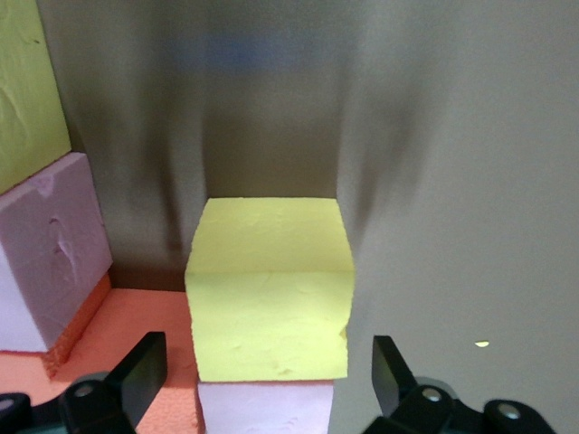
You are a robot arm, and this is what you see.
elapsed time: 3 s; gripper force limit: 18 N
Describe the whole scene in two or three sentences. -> Your black gripper fingers reach in from the bottom of the view, with a yellow block on top of a pale purple one between them. To the left are more coloured blocks, with yellow above purple and orange below. Behind them is a brownish-grey surface with blurry reflections, and a plain grey area fills the right side.
Q: distance between the yellow block at (270, 289) and point (510, 357)? No need to be exact. Write numbers in words. -> twenty centimetres
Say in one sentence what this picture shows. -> Yellow, purple and orange foam-like blocks are stacked in front of your two black gripper fingers, next to a plain grey surface.
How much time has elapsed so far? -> So far, 3 s have elapsed.
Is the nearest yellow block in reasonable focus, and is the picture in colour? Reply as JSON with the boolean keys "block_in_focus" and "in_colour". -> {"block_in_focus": true, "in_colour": true}
I'm trying to tell which is farther from the camera, the yellow block at (270, 289) or point (430, 100). -> point (430, 100)
